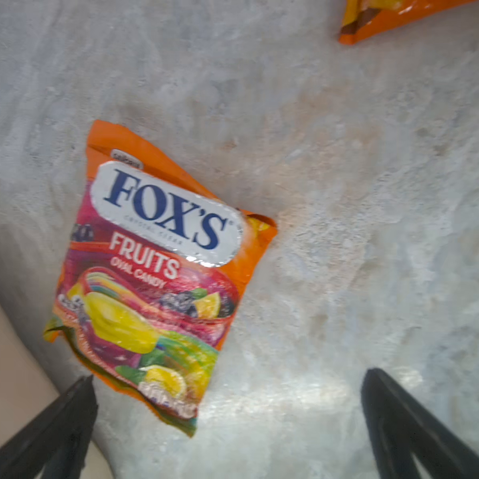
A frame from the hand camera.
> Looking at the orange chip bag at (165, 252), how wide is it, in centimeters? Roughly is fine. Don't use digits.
Eleven centimetres.
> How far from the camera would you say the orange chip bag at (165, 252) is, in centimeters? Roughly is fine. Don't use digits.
Sixteen centimetres.
